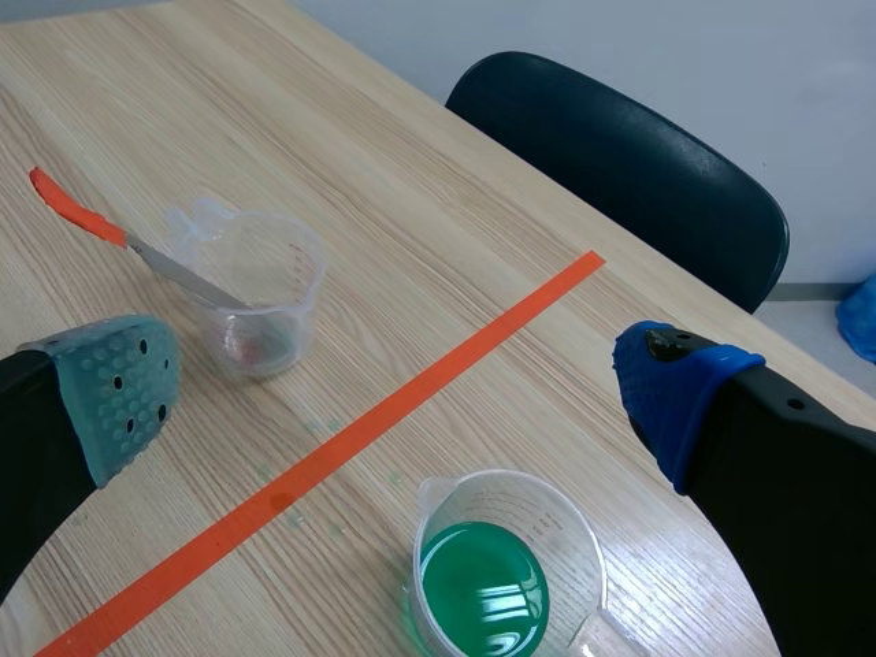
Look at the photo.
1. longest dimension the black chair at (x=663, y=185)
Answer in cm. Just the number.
41.0
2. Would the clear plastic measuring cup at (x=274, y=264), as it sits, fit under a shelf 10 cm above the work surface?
yes
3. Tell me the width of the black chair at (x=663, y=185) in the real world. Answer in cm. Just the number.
12.1
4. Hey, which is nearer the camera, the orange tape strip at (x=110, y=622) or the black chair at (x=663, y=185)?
orange tape strip
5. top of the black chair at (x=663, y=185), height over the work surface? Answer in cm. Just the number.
7.1
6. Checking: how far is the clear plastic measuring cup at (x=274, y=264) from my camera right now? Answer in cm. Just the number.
38.7
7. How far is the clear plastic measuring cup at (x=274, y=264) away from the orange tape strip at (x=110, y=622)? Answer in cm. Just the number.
23.4
